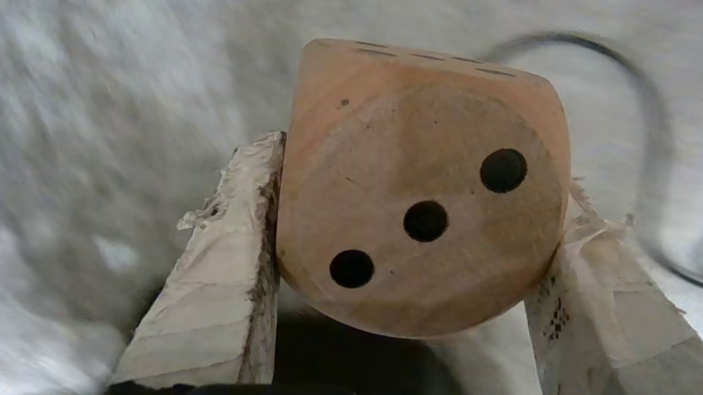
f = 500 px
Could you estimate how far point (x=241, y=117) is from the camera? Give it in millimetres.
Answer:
459mm, roughly.
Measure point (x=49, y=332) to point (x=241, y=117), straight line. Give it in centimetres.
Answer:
My estimate is 44.2cm.
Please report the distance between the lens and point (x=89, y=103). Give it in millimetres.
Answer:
467mm.
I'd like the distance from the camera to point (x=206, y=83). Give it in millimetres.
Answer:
About 444mm.
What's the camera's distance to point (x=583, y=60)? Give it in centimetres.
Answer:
Roughly 39.6cm from the viewpoint.
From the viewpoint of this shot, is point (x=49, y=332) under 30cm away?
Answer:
no
